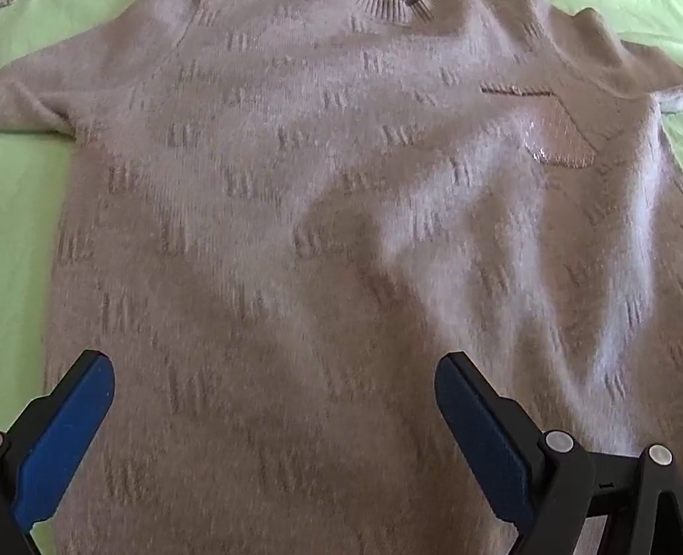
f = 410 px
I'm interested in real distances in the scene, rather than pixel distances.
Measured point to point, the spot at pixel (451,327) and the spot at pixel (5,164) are 12.3 in apart.
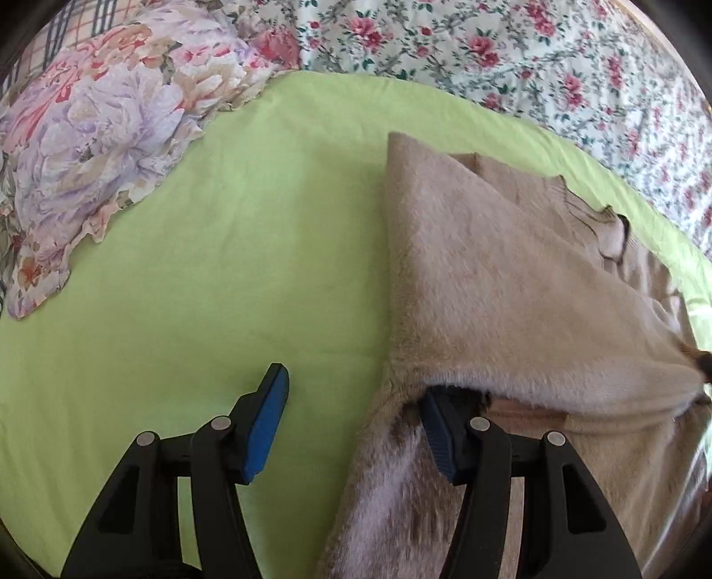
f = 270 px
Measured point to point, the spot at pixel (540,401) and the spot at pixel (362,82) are 14.7 in apart.
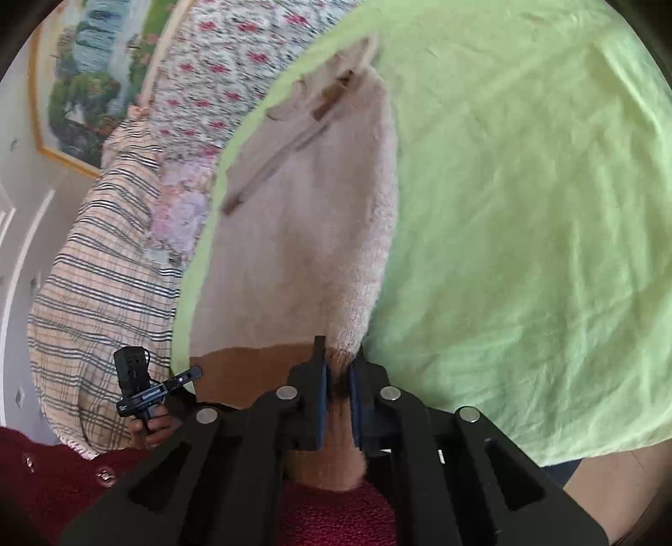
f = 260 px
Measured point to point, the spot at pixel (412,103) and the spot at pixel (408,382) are 7.4 in apart.
